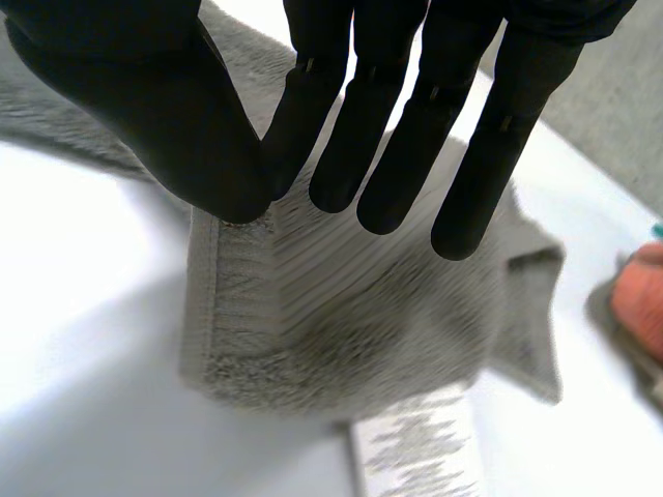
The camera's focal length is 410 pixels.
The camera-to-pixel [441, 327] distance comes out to 21cm.
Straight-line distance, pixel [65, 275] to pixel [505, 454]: 19cm.
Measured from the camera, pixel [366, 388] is 17cm away.
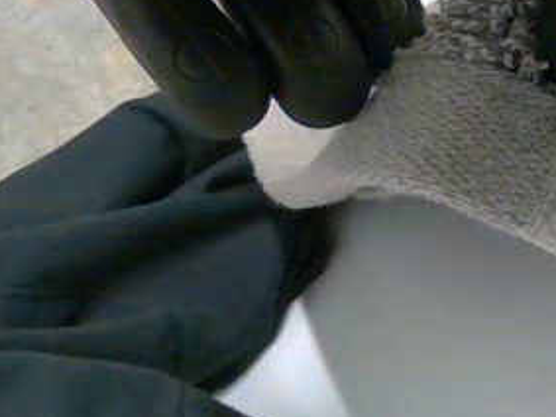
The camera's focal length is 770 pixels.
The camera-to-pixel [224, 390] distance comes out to 25cm.
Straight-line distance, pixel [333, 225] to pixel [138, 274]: 7cm.
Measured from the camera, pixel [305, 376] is 23cm away.
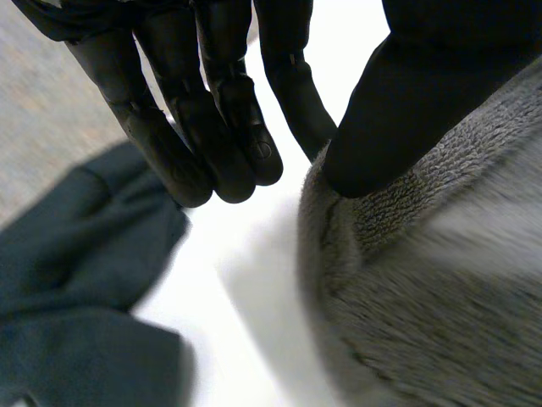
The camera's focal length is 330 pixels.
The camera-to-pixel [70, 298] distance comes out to 18cm.
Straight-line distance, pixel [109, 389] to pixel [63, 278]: 10cm.
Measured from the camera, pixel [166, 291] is 21cm away.
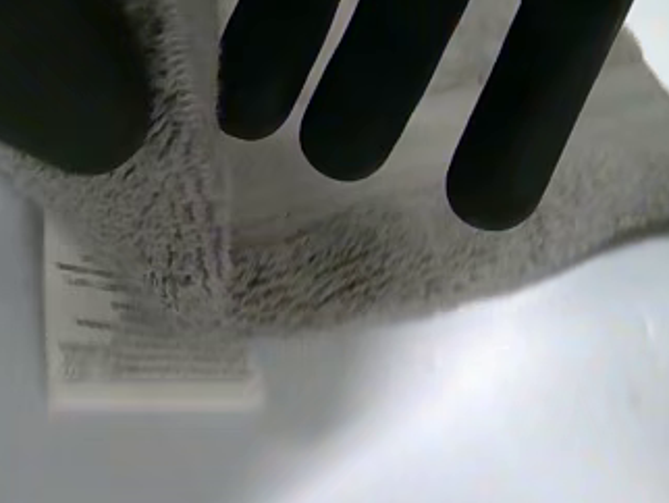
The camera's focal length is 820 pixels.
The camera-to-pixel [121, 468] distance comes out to 14cm.
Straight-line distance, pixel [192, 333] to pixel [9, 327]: 4cm.
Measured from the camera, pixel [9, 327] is 13cm away.
